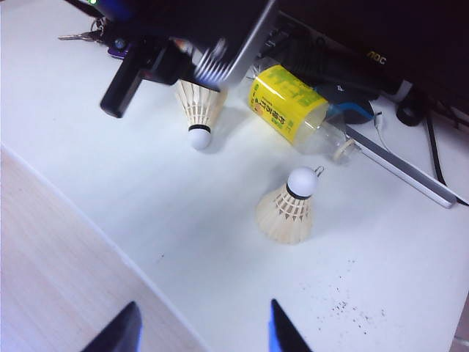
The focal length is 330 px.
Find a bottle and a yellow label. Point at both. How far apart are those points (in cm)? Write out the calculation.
Bottle: at (310, 122), depth ≈ 39.5 cm
Yellow label: at (281, 98), depth ≈ 39.8 cm
Offset in the image plane ≈ 4.5 cm
Depth offset = 39.8 - 39.5 = 0.3 cm
Straight-line distance = √(offset in the image plane² + depth offset²) = √(4.5² + 0.3²) = 4.5 cm
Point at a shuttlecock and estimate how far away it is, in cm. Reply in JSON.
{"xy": [283, 216], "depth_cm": 32.8}
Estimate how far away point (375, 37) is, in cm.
39.6
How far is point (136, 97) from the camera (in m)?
0.435
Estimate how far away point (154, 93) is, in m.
0.444
